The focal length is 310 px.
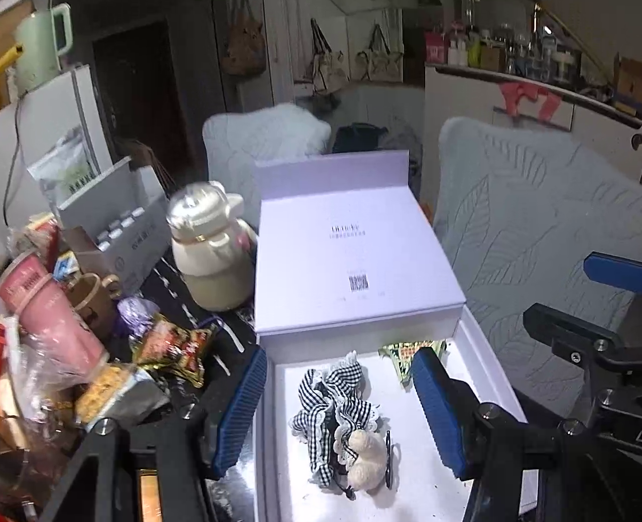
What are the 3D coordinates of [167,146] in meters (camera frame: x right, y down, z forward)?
(-1.837, -1.366, 3.141)

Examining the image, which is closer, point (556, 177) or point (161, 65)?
point (556, 177)

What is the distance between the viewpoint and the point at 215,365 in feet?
1.094

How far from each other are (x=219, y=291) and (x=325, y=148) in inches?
9.61

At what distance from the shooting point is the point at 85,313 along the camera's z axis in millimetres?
329

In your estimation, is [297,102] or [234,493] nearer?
[234,493]

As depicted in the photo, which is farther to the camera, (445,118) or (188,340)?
(445,118)

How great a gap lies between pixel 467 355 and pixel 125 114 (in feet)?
12.301

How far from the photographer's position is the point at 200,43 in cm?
234.3

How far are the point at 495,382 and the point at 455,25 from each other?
182.1cm

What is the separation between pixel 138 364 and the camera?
299 millimetres

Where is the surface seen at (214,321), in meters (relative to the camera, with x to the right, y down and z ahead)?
(-0.145, 0.080, 0.391)

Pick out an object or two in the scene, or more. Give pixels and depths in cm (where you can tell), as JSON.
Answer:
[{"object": "cream bottle", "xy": [211, 253], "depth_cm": 33.9}, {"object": "open lavender box", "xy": [482, 348], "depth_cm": 26.0}, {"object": "black-and-white gingham scrunchie", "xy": [333, 395], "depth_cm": 23.6}, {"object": "pink tumbler", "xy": [49, 313]}, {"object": "cream fuzzy hair tie", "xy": [365, 457]}, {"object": "green snack packet", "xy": [405, 358]}]

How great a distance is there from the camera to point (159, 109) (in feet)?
9.439

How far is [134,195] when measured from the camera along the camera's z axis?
52.7 cm

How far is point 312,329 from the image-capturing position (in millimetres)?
294

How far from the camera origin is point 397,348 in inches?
12.22

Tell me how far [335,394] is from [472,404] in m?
0.176
